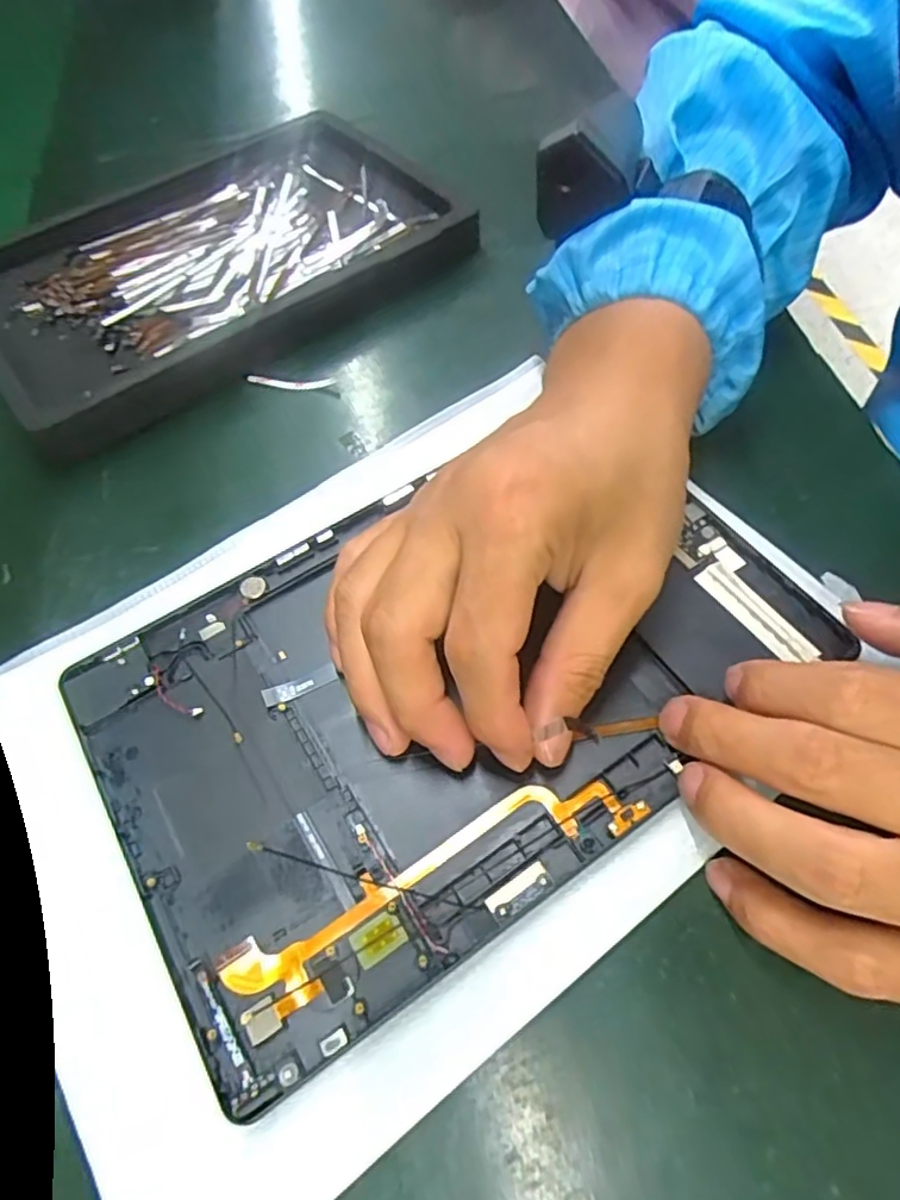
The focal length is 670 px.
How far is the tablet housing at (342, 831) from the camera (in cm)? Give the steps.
Edges: (213, 1092), (837, 616)
Real span ≈ 27.6 cm
Span in pixels = √((837 - 213)² + (1092 - 616)²) = 785 px
Depth = focal length × real span / span in pixels = 670 × 27.6 / 785 = 23.6 cm
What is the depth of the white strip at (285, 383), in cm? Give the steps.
Edges: (246, 382), (334, 386)
Real span ≈ 4.2 cm
Span in pixels = √((334 - 246)² + (386 - 382)²) = 88 px
Depth = focal length × real span / span in pixels = 670 × 4.2 / 88 = 32.0 cm
